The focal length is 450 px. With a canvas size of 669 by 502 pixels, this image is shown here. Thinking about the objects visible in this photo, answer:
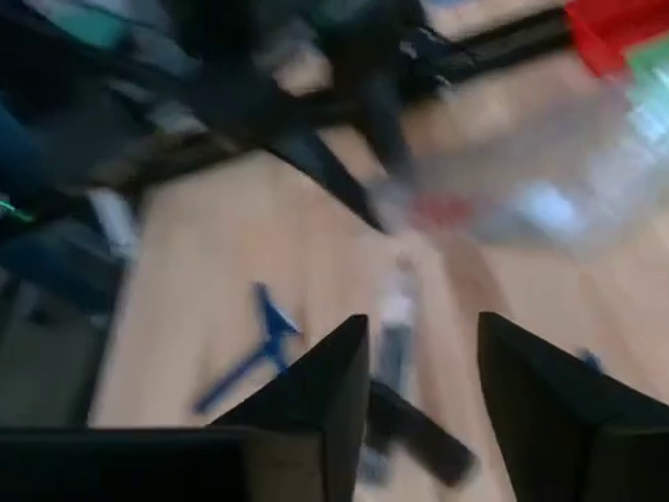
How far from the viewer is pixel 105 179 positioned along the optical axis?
0.160 m

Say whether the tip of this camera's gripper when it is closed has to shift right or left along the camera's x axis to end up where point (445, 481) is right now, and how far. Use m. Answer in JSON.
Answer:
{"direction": "right", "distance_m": 0.054}

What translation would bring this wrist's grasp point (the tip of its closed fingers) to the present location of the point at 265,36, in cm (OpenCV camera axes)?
(-4.6, -9.2, 5.0)

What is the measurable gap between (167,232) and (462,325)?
0.383 metres

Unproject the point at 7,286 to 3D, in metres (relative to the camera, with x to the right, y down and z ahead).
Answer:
(-1.440, 0.158, 2.158)

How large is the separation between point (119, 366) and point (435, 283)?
1.088 ft

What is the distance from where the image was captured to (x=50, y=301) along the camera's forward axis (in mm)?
1982

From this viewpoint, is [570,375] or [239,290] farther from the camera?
[239,290]

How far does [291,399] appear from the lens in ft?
0.215

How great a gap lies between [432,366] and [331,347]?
0.954 feet

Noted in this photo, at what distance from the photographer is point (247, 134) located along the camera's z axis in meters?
0.163

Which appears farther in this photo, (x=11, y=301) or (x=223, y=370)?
(x=11, y=301)

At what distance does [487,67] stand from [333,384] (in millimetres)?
539

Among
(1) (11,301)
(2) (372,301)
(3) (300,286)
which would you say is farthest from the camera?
(1) (11,301)

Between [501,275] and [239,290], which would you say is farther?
[239,290]

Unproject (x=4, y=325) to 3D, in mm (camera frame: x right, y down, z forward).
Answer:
(-1348, 308, 2004)

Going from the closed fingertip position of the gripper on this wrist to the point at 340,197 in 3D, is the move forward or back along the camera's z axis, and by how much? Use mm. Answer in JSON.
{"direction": "forward", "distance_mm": 70}

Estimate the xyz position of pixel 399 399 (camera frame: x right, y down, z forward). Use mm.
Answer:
(51, 116, 347)

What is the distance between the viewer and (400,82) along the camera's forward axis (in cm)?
53.4

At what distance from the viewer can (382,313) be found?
1.309 ft

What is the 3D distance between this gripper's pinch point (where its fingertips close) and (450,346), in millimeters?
267

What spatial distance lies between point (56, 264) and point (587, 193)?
1385mm

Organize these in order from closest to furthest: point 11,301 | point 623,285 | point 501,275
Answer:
point 623,285 < point 501,275 < point 11,301

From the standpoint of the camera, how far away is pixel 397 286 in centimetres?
40.8

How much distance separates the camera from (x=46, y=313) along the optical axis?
1950 mm

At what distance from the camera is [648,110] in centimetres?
40.1

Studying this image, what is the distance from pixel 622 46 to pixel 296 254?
42.1cm
